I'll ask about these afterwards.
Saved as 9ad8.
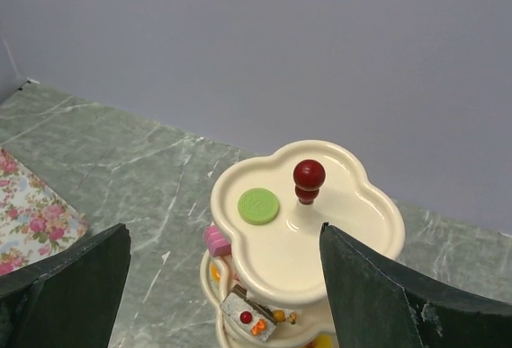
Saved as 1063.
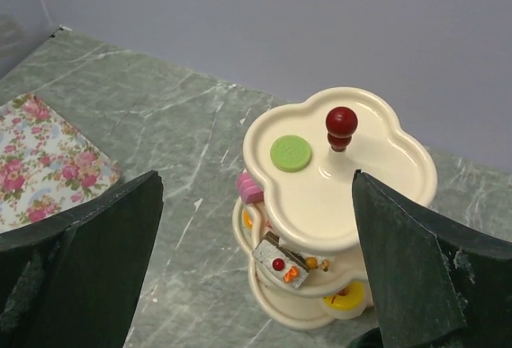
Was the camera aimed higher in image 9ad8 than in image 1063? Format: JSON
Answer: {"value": "yes"}
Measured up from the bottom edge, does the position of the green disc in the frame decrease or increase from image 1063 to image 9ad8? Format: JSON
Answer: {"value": "decrease"}
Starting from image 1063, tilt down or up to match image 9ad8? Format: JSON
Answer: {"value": "up"}
